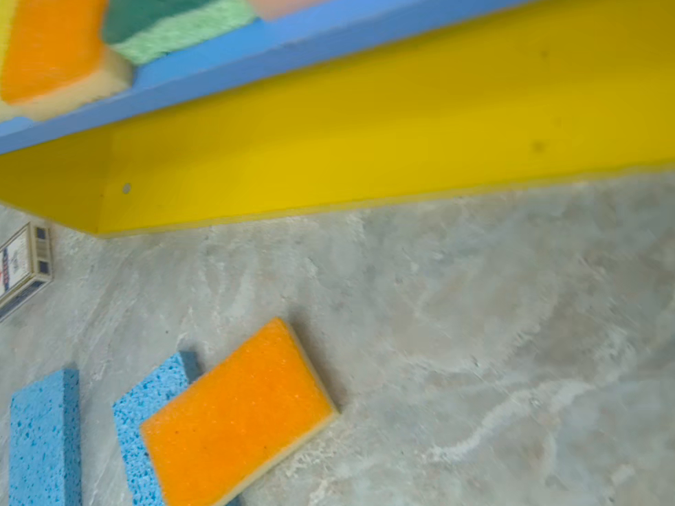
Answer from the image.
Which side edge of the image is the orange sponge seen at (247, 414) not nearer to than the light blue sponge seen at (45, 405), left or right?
left
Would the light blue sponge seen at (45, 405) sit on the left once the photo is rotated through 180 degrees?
no
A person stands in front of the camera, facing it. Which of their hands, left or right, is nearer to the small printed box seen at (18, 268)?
right
